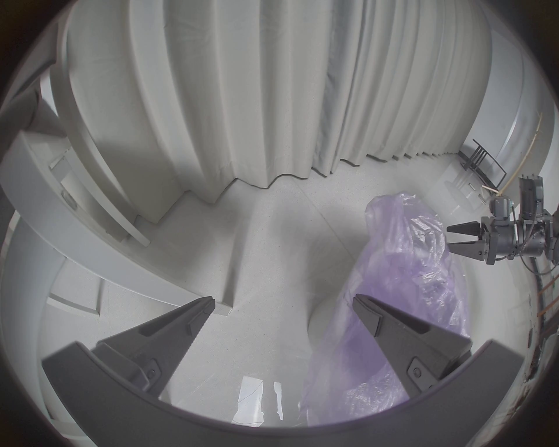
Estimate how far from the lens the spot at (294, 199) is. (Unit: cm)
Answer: 55.2
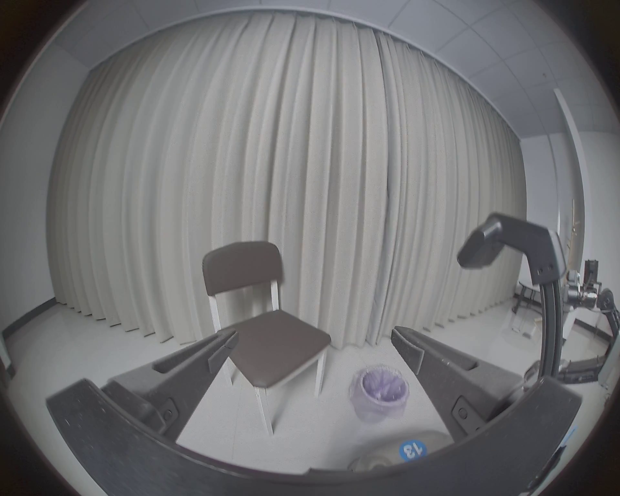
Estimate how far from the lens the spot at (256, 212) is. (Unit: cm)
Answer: 86.5
